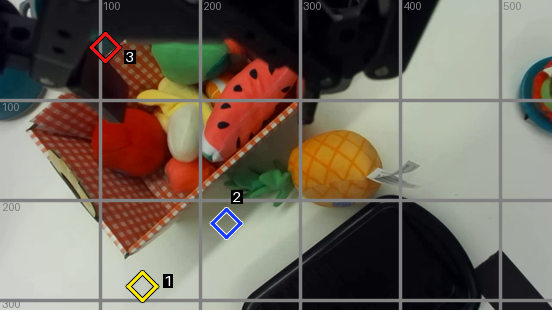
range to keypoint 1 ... 39 centimeters
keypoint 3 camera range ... 39 centimeters
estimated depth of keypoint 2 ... 39 centimeters
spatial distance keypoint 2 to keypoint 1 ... 13 centimeters
